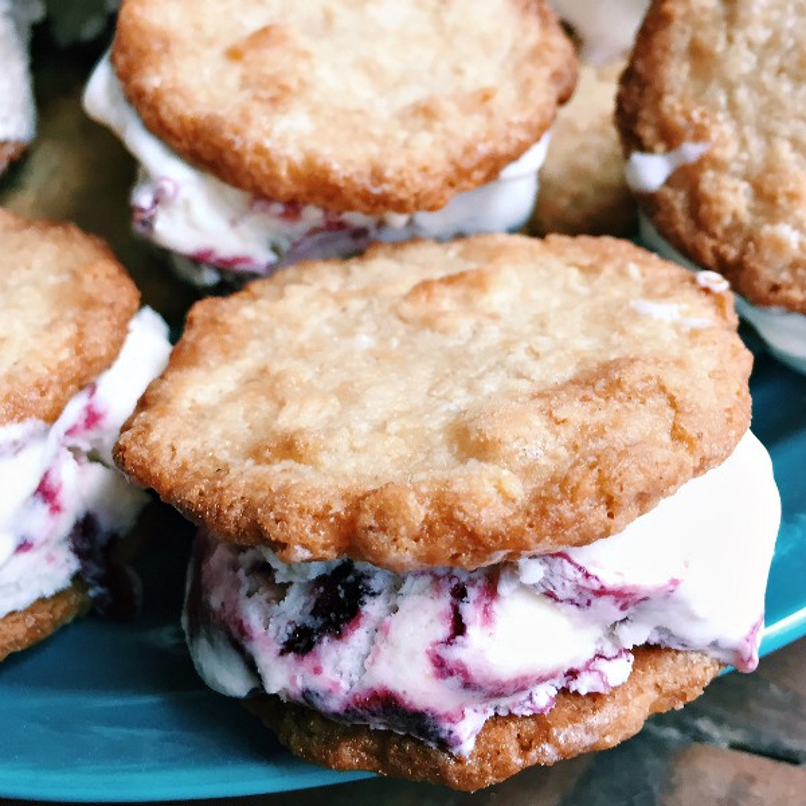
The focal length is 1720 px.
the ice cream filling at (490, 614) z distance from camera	20.4 cm
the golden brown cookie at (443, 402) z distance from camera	21.1 cm
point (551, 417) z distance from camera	20.3 cm
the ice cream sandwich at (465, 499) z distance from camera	19.4 cm
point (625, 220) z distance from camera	27.6 cm
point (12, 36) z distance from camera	27.9 cm
